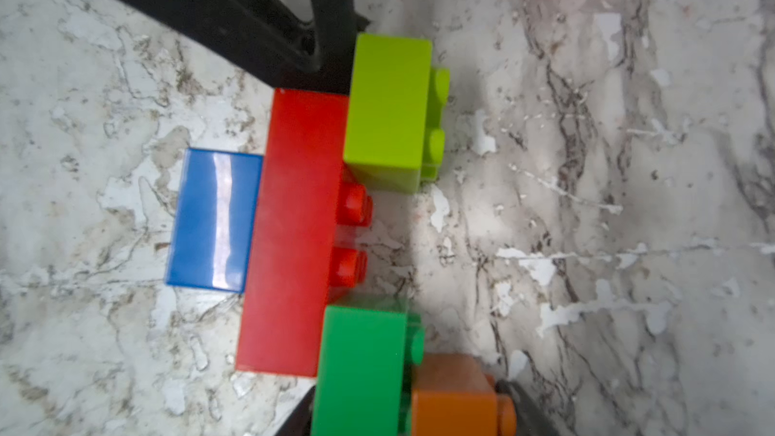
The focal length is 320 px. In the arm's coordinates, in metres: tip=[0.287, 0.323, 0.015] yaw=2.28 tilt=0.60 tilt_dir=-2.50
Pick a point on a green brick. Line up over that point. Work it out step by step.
Green brick: at (395, 138)
Spot straight below the gripper: (408, 405)
Offset right in the picture ≈ -0.004 m
Offset up in the picture ≈ 0.067 m
Picture right, in the arm's axes = (cos(yaw), sin(yaw)) = (cos(2.28), sin(2.28)) = (-0.651, 0.759)
Picture up, in the arm's axes = (-sin(yaw), cos(yaw)) = (-0.759, -0.651)
Move = offset right · picture right + offset up · picture up = -0.004 · (-0.651, 0.759) + 0.067 · (-0.759, -0.651) = (-0.048, -0.047) m
Goal = tip + move = (0.287, 0.323) + (-0.048, -0.047) = (0.239, 0.276) m
Length of the move = √((-0.048)² + (-0.047)²) = 0.067 m
Lined up to begin with (within 0.02 m)? 0.067 ≥ 0.02, so no
